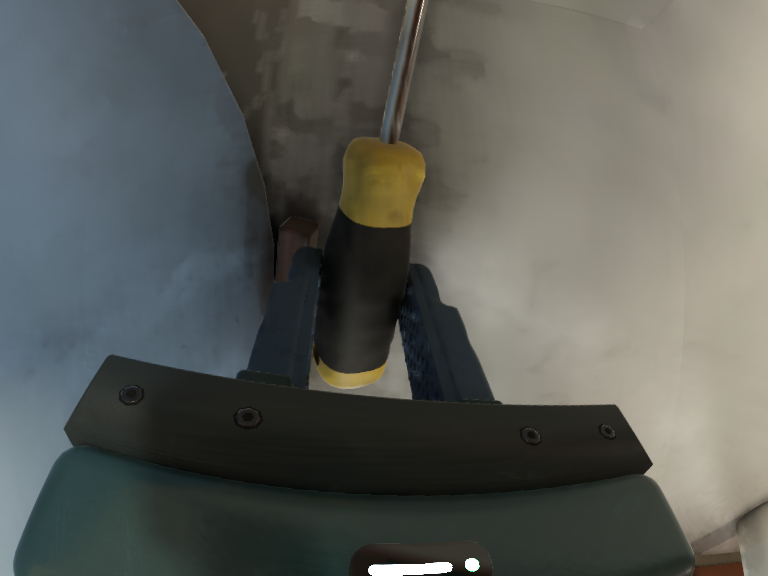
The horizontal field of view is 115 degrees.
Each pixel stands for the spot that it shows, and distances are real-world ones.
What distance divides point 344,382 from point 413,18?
0.433 feet

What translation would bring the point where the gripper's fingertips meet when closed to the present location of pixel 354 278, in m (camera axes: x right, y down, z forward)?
(0.000, 0.001, -0.028)

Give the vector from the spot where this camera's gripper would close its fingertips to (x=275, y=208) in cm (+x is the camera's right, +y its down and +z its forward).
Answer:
(-4.1, -3.2, 1.8)

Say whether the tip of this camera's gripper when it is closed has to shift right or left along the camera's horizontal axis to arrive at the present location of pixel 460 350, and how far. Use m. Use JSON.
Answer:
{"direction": "right", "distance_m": 0.031}

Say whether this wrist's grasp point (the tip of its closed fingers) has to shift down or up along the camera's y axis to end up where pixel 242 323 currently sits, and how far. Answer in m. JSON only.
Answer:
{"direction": "down", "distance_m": 0.020}

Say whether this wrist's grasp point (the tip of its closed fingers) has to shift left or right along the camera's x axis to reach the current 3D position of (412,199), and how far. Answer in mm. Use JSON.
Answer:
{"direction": "right", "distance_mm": 18}

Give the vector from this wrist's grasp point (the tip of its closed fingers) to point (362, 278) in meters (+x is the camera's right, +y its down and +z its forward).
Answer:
(0.002, 0.001, -0.028)

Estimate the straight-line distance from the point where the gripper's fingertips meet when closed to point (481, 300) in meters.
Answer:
0.060

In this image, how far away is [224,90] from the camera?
10.2cm

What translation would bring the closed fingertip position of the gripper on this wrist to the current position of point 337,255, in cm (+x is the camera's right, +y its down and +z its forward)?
(-0.6, -0.6, -2.7)

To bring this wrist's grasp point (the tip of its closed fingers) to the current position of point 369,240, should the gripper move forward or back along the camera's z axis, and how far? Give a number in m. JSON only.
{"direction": "back", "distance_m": 0.033}

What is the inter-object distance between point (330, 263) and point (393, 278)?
0.022 m

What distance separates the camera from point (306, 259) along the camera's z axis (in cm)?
13.2

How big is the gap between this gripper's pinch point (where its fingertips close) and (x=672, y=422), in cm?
22.4

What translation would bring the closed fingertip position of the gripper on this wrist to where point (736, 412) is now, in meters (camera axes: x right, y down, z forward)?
(0.253, 0.090, 0.022)

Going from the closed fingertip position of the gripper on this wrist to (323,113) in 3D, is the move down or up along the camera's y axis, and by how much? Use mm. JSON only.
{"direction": "up", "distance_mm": 65}

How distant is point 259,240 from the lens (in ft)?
0.507

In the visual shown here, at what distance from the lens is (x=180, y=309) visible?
0.388ft

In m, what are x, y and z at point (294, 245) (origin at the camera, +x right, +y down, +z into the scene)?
(-0.039, -0.018, 0.162)
